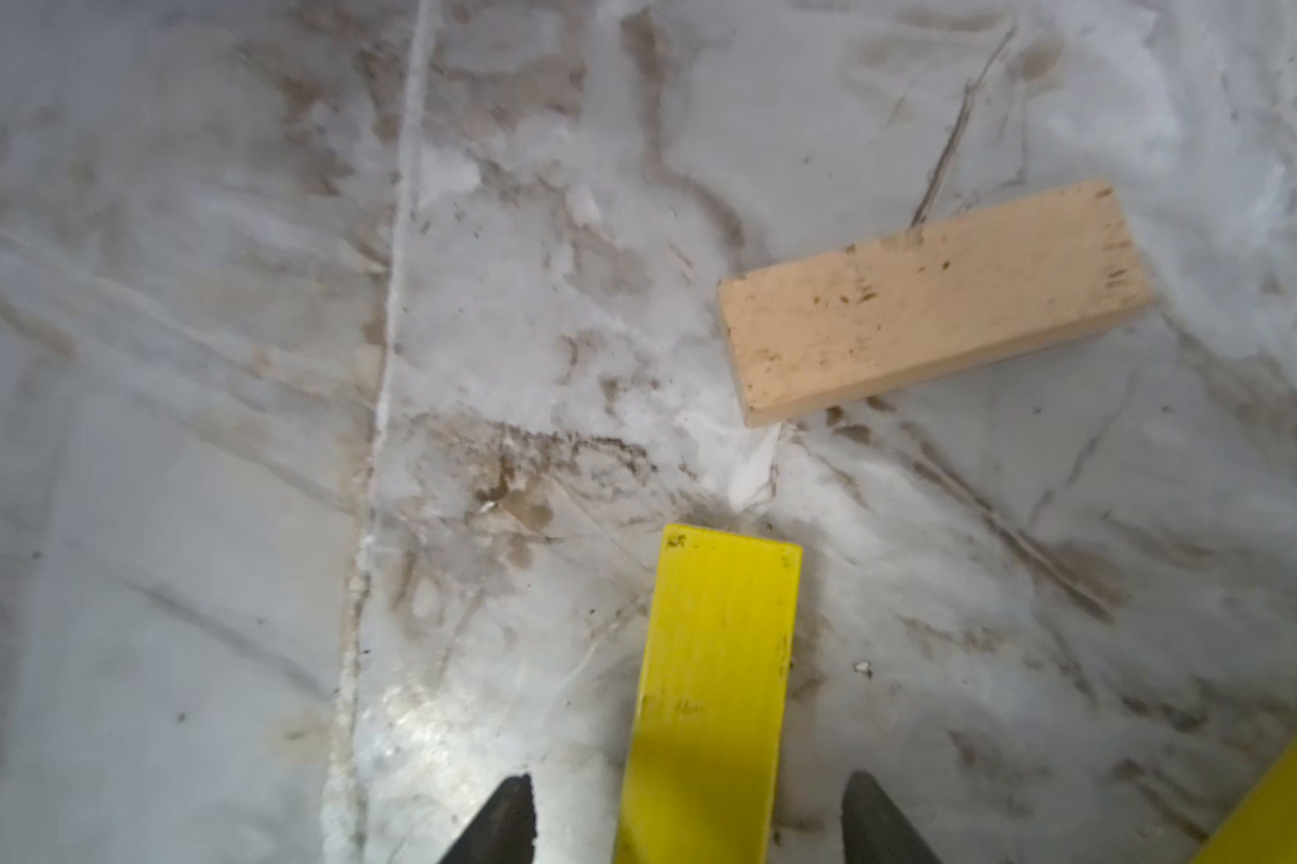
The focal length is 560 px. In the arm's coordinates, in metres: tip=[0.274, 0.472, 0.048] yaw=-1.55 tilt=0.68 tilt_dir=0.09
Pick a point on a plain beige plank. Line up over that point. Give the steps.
Plain beige plank: at (934, 301)
Spot straight below the gripper: (695, 788)
Offset right in the image ≈ 0.051 m
Offset up in the image ≈ 0.093 m
Image right, in the arm's axes = (cos(yaw), sin(yaw)) = (cos(-1.55), sin(-1.55)) = (0.021, -1.000)
Image up, in the arm's axes = (-sin(yaw), cos(yaw)) = (1.000, 0.021)
Move = offset right × image right + offset up × image up = 0.051 × (0.021, -1.000) + 0.093 × (1.000, 0.021) = (0.094, -0.049) m
Goal = tip + move = (0.274, 0.472) + (0.094, -0.049) = (0.368, 0.423) m
Length of the move = √(0.094² + (-0.049)²) = 0.106 m
Lined up already (within 0.02 m)? 0.106 ≥ 0.02, so no
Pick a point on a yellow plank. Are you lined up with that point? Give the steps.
Yellow plank: at (711, 726)
Spot straight below the gripper: (695, 788)
Offset right in the image ≈ 0.003 m
Offset up in the image ≈ 0.011 m
Image right, in the arm's axes = (cos(yaw), sin(yaw)) = (cos(-1.55), sin(-1.55)) = (0.021, -1.000)
Image up, in the arm's axes = (-sin(yaw), cos(yaw)) = (1.000, 0.021)
Move = offset right × image right + offset up × image up = 0.003 × (0.021, -1.000) + 0.011 × (1.000, 0.021) = (0.011, -0.003) m
Goal = tip + move = (0.274, 0.472) + (0.011, -0.003) = (0.285, 0.469) m
Length of the move = √(0.011² + (-0.003)²) = 0.011 m
Lined up (within 0.02 m)? 0.011 < 0.02, so yes
